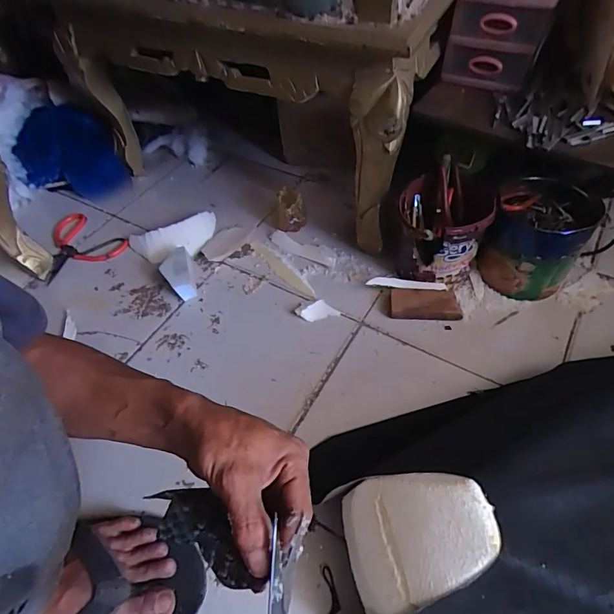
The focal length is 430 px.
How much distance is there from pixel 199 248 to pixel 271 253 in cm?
13.8

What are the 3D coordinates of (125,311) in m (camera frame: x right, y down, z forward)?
(-0.315, 0.007, 0.735)

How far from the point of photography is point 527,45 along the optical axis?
23.01 inches

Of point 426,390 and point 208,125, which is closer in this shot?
point 426,390

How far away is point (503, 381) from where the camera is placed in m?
0.623

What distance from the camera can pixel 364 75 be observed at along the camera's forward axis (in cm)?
53.4

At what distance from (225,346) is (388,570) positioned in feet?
1.303

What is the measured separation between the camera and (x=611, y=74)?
55.7 cm

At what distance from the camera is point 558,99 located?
0.606 m

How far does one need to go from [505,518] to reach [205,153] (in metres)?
0.876

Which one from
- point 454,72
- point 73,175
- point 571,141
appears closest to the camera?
point 571,141

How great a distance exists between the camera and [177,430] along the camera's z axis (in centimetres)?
32.7

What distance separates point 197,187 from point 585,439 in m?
0.812

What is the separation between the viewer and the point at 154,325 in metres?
0.717

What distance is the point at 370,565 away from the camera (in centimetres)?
41.9

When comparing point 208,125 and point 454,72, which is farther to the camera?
point 208,125

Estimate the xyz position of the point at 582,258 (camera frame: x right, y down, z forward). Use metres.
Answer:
(0.484, -0.085, 0.747)

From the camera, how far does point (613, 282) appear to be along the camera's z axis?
0.719 m

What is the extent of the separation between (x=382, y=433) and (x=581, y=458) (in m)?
0.221

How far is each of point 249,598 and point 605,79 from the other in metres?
0.789

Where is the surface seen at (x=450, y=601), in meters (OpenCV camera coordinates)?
(0.124, 0.255, 0.368)

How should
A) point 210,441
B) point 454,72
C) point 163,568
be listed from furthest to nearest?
point 454,72 → point 163,568 → point 210,441

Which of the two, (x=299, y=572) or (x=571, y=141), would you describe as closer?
(x=299, y=572)
